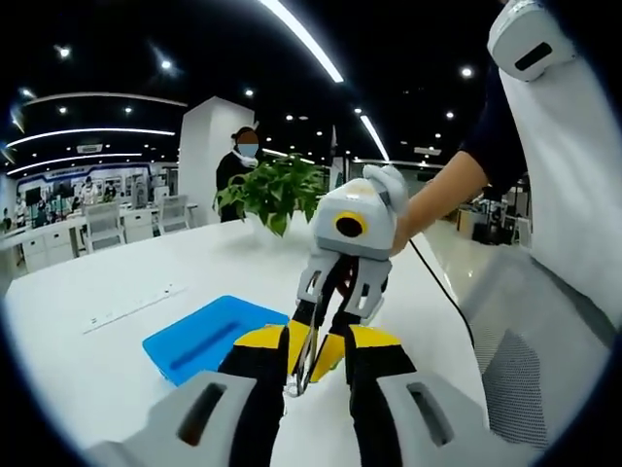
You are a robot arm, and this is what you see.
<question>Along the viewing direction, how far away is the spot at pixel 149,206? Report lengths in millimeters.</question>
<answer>2265 millimeters</answer>
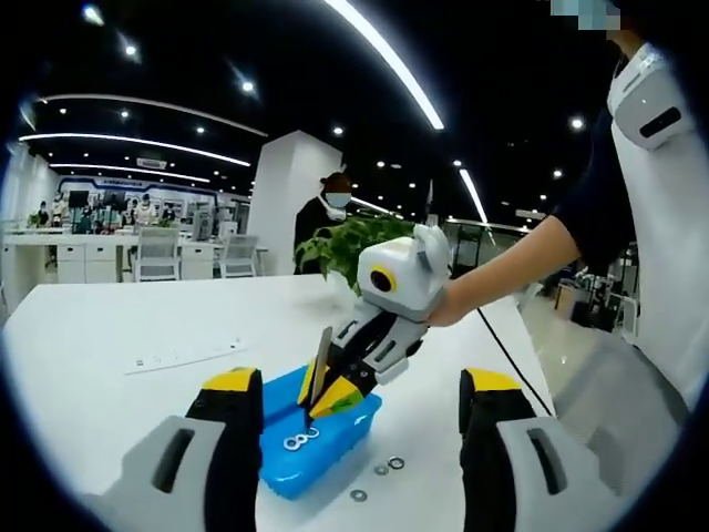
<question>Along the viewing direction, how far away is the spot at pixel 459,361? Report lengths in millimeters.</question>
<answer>467 millimeters</answer>
